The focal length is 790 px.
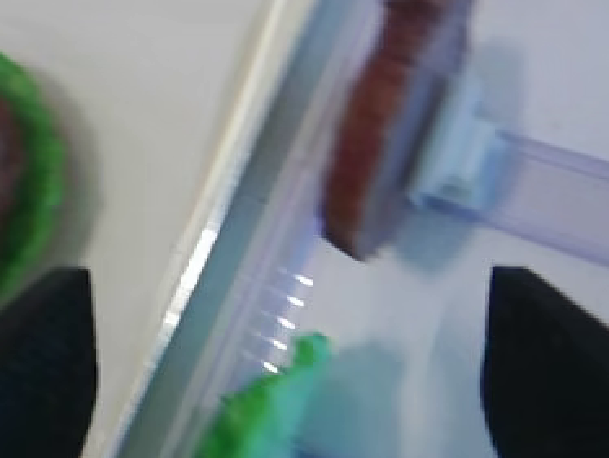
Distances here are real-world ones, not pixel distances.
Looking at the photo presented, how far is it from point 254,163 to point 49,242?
8.7 cm

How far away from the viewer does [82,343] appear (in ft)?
0.38

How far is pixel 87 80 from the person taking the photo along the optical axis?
317 mm

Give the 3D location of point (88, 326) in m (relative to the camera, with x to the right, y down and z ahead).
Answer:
(-0.032, 0.014, 0.119)

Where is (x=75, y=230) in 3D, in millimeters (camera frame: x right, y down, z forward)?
(-89, 1, 308)

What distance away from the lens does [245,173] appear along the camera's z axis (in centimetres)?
29.6

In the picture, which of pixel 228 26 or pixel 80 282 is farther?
pixel 228 26

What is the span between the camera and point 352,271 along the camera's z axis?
28.3 cm

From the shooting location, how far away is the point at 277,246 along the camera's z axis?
0.29 metres

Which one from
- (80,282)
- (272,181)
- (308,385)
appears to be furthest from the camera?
(272,181)

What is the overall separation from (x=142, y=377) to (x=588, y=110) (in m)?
0.18

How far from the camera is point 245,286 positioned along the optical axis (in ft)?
0.95

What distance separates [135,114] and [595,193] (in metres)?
0.17

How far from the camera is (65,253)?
1.009 ft

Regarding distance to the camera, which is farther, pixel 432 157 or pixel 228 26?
pixel 228 26

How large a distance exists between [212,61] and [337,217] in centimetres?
12.5

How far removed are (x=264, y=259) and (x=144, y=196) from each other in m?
0.05

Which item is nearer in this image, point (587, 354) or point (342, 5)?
point (587, 354)

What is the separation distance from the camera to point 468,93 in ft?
0.78

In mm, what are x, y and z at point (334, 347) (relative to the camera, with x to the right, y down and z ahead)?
(10, 41, 281)

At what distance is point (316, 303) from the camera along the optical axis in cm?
28.4

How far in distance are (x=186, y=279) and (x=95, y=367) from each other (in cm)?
17.2

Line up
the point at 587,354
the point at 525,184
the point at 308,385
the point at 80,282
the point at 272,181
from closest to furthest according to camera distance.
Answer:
1. the point at 587,354
2. the point at 80,282
3. the point at 308,385
4. the point at 525,184
5. the point at 272,181
